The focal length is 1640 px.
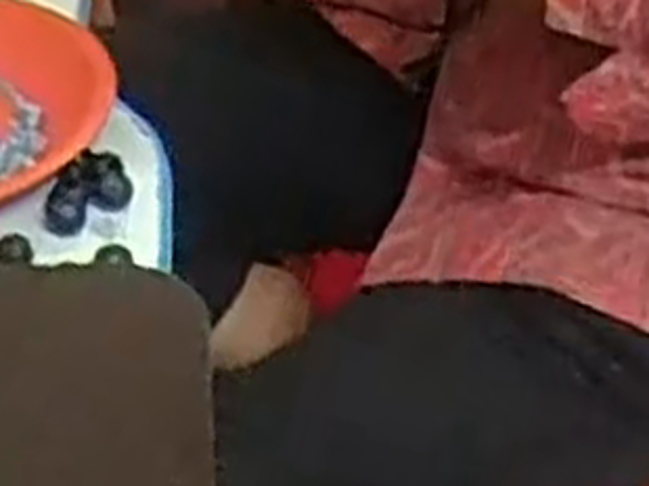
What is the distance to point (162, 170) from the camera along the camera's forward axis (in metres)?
0.713

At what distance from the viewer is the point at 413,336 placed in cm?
76.2

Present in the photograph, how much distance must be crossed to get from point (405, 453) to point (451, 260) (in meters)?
0.099

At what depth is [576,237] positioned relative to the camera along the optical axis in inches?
30.92

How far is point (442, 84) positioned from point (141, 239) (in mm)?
287

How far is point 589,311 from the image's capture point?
0.763 meters

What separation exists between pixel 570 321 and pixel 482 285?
0.045 meters

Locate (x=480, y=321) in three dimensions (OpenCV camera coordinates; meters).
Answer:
(0.073, 0.036, 0.764)

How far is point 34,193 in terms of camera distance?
2.236 ft

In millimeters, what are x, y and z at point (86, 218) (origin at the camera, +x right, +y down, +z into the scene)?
(-98, -10, 680)

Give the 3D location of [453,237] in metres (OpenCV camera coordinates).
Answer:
(0.064, -0.003, 0.817)

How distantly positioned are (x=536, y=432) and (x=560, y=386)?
2.5cm

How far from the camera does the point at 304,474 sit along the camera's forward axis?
0.767 meters

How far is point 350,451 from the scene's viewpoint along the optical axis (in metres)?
0.764

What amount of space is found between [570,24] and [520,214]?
12.4 cm

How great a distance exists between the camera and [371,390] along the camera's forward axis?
75.8 cm

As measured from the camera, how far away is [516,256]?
785 millimetres

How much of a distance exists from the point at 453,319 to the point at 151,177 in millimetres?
160
